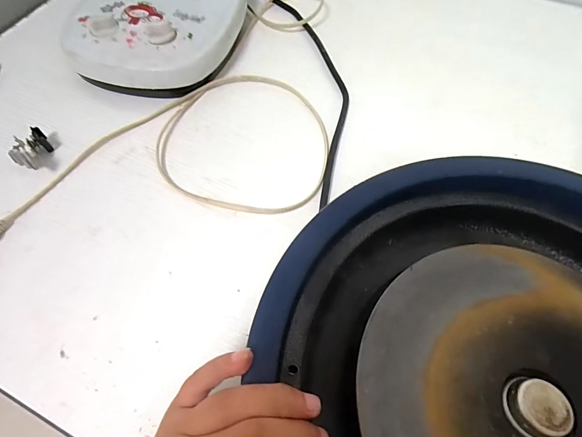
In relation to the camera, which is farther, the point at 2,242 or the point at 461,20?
the point at 461,20

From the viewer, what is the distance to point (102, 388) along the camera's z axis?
0.23m

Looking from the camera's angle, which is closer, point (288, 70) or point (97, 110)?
point (97, 110)

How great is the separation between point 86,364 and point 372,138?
332 millimetres

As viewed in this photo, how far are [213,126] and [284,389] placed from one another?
0.28m

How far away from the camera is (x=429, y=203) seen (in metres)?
0.23

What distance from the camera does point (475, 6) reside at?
0.48m

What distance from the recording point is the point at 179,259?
0.29 meters

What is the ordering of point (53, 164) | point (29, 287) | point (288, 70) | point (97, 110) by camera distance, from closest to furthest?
point (29, 287)
point (53, 164)
point (97, 110)
point (288, 70)

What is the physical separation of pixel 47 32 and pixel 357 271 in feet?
1.39

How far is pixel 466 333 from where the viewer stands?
0.19 metres

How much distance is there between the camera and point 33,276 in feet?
0.89

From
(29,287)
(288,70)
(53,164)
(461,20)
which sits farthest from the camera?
(461,20)

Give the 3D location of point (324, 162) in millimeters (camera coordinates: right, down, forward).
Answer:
(32, -55, 339)

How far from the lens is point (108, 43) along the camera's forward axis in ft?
1.15

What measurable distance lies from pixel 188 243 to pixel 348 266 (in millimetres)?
144

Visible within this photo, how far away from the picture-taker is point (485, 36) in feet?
1.49

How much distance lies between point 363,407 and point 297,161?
233 mm

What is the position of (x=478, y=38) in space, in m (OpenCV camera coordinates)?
(0.238, -0.229, 0.454)

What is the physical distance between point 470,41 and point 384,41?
109 mm

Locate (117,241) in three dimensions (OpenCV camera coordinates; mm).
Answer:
(-154, 21, 288)

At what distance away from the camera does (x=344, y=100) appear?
38.0 centimetres

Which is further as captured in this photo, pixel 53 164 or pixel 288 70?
pixel 288 70
